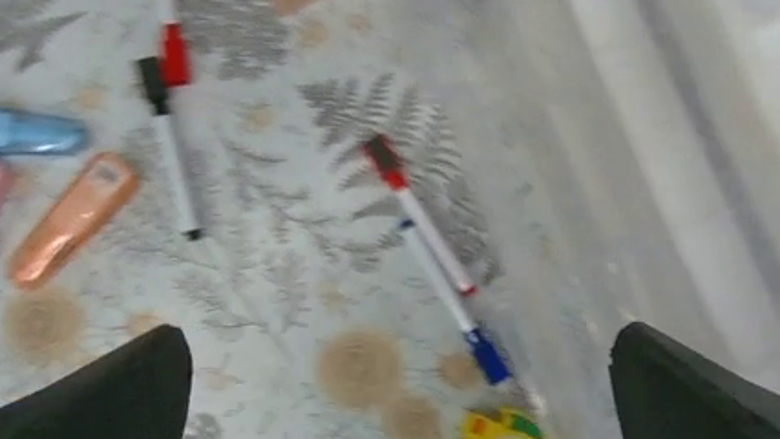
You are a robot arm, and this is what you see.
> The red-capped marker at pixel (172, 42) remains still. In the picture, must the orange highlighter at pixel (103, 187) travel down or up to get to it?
up
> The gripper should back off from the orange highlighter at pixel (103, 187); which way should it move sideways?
right
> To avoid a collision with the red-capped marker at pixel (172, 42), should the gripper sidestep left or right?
right
